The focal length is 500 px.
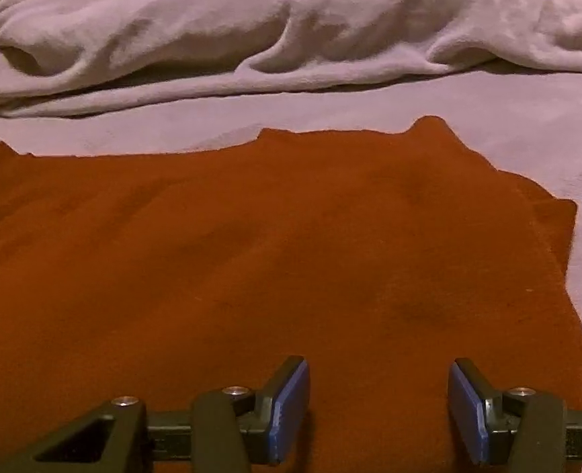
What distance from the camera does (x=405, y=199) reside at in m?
0.27

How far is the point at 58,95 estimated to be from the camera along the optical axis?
1.732 feet

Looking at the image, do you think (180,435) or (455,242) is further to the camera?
(455,242)

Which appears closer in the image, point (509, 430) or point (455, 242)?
point (509, 430)

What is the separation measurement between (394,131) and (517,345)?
0.23 meters

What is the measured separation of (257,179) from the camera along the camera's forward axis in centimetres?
31.0

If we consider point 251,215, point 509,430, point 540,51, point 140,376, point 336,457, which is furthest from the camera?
point 540,51

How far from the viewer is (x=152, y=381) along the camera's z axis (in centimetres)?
17.8

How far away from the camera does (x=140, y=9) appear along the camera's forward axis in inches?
18.74

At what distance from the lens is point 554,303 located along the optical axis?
18.9 cm

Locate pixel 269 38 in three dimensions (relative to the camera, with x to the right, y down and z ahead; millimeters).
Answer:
(-25, -186, 453)

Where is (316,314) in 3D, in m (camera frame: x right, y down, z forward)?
(0.010, 0.033, 0.213)

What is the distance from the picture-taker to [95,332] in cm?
20.8

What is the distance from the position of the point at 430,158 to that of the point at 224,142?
16.9cm

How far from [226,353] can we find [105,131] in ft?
1.07

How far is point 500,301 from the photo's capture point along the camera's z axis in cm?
19.8

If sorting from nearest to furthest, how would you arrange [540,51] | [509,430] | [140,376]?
[509,430] < [140,376] < [540,51]

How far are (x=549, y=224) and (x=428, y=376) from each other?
4.46 inches

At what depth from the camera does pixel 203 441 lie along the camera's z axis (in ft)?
0.26

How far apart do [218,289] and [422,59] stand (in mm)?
327

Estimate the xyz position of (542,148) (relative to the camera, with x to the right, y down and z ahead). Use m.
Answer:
(0.175, -0.064, 0.320)

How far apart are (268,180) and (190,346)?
0.14m
